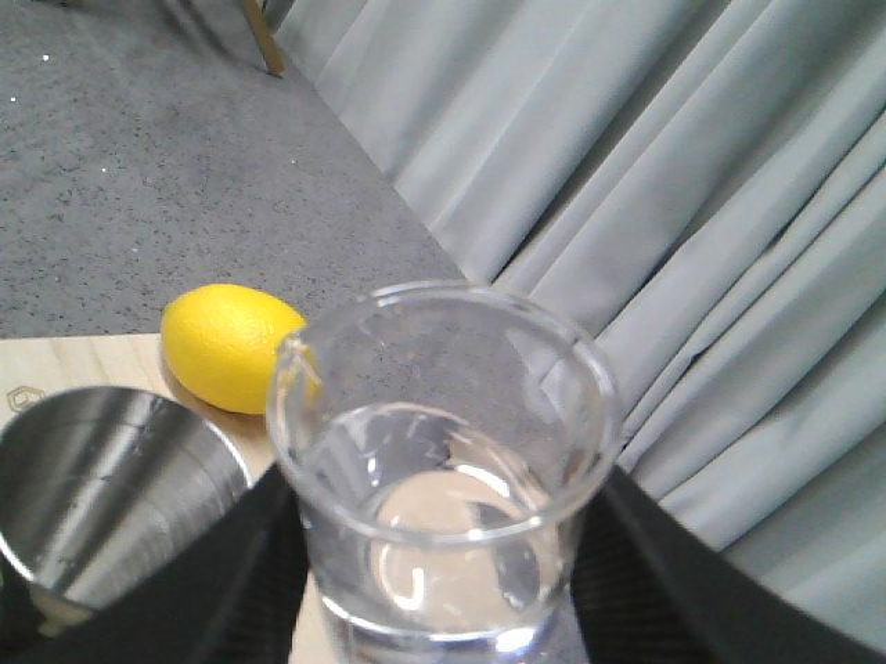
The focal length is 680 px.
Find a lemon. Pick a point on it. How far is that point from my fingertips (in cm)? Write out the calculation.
Where the fingertips would meet: pixel (452, 501), depth ≈ 11.7 cm
Lemon: pixel (223, 331), depth ≈ 34.3 cm
Ahead = object depth − fingertip depth = 34.3 − 11.7 = 22.6 cm
Right of the fingertips ≈ -11.4 cm
Down from the fingertips ≈ -2.5 cm
Straight-line distance = √(ahead² + right² + down²) = √(22.6² + (-11.4)² + (-2.5)²) = 25.4 cm
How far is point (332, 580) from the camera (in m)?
0.096
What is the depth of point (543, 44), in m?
0.688
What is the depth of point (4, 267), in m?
0.384
